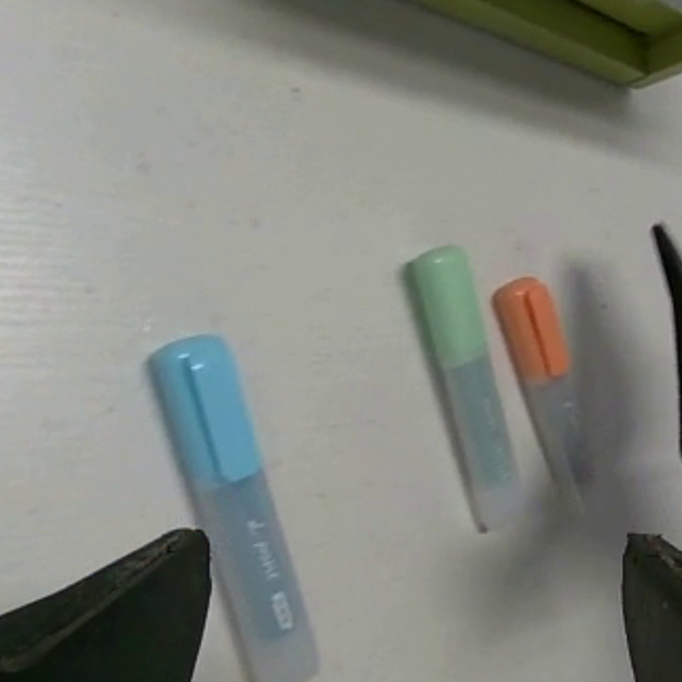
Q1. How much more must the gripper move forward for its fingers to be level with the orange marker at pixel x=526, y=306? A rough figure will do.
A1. Along where the gripper points, the separation between its tips and the orange marker at pixel x=526, y=306 is 20 cm.

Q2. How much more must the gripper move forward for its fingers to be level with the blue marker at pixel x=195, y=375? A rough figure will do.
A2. Along where the gripper points, the separation between its tips and the blue marker at pixel x=195, y=375 is 9 cm.

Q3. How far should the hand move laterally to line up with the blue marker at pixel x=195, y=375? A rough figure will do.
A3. Centering the tool tip on the blue marker at pixel x=195, y=375 calls for a sideways translation of 7 cm to the left.

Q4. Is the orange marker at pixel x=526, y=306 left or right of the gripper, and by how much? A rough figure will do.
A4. Lining my fingers up with the orange marker at pixel x=526, y=306 takes a sideways move of 4 cm to the right.

